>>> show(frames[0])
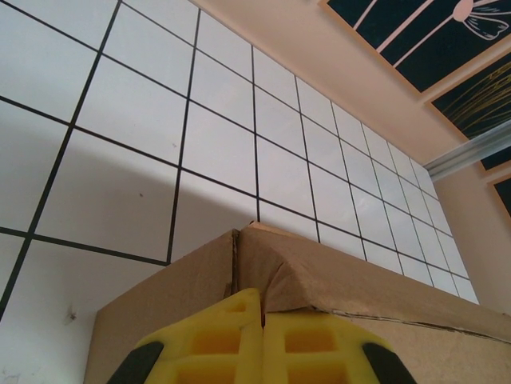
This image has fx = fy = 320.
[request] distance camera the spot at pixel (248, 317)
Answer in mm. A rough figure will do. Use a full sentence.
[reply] Seen from the camera, the spot at pixel (248, 317) lies at a depth of 75mm.
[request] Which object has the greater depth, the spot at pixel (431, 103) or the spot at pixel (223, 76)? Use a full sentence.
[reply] Between the spot at pixel (431, 103) and the spot at pixel (223, 76), the one lying at greater depth is the spot at pixel (431, 103).
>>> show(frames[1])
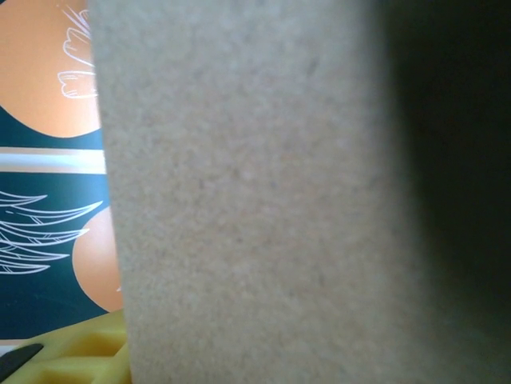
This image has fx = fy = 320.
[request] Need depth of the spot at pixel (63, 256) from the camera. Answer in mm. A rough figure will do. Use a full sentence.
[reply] By my estimate, the spot at pixel (63, 256) is 507mm from the camera.
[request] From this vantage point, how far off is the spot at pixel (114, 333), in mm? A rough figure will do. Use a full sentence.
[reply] The z-distance from the camera to the spot at pixel (114, 333) is 70mm.
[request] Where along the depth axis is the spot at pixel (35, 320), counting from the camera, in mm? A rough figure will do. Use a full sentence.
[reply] The range from the camera to the spot at pixel (35, 320) is 515mm.
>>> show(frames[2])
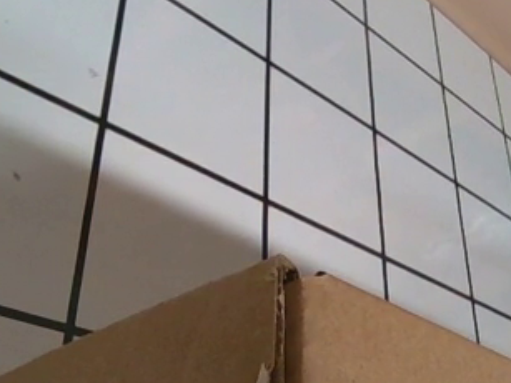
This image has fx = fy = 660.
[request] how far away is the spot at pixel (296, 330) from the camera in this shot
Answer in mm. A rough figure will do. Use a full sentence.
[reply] The camera's distance to the spot at pixel (296, 330) comes out to 104mm.
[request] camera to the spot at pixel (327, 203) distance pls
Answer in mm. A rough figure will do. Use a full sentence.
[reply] In this image, the depth of the spot at pixel (327, 203) is roughly 396mm.
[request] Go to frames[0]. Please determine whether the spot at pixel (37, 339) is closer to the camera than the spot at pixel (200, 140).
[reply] yes
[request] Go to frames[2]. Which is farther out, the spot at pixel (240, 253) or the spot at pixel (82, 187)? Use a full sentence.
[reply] Given the spot at pixel (240, 253) and the spot at pixel (82, 187), the farther one from the lens is the spot at pixel (240, 253).
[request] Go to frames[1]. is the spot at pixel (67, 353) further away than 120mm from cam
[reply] no
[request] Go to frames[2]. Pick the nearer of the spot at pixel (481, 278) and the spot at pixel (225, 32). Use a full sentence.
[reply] Comparing the spot at pixel (481, 278) with the spot at pixel (225, 32), the nearer to the camera is the spot at pixel (225, 32).
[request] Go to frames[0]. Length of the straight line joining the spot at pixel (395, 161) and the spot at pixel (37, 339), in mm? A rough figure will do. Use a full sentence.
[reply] Between the spot at pixel (395, 161) and the spot at pixel (37, 339), the distance is 714mm.
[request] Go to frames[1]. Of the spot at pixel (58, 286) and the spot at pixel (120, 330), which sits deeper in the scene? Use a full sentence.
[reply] Checking the spot at pixel (58, 286) against the spot at pixel (120, 330), the farther from the camera turns out to be the spot at pixel (58, 286).
